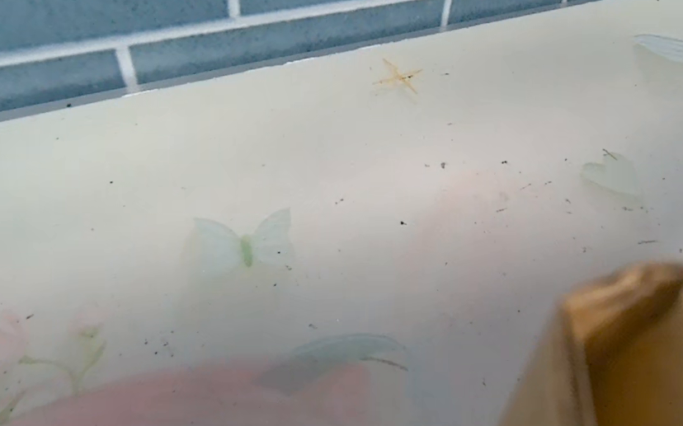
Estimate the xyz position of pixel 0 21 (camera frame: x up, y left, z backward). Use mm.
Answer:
(85, 157, -313)

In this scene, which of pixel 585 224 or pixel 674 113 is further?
pixel 674 113

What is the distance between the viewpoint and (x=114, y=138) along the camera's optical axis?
296 mm

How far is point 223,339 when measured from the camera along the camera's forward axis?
22.3 centimetres

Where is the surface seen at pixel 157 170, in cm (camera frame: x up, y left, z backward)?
(1.7, 8.1, -28.4)

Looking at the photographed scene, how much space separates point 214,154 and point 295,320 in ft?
0.331

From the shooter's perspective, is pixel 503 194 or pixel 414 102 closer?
pixel 503 194

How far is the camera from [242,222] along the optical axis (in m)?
0.263

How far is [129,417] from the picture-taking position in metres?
0.204

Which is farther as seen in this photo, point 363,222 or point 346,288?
point 363,222

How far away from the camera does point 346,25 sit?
1.288 feet

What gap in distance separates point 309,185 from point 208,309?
76 mm

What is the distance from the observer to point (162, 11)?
1.111 feet

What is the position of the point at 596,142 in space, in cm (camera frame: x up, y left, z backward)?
(3.9, -15.2, -30.9)

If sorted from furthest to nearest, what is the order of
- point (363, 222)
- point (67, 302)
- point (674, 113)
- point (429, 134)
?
point (674, 113)
point (429, 134)
point (363, 222)
point (67, 302)

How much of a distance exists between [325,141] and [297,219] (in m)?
0.053

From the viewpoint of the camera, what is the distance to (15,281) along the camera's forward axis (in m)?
0.242

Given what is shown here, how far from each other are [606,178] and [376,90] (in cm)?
14.1

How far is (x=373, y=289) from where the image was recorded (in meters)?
0.238

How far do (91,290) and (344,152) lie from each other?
12.6cm

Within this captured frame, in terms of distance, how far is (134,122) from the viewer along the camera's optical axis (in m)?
0.305

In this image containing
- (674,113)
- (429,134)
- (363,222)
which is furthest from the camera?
(674,113)

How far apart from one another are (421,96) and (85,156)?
17.2cm
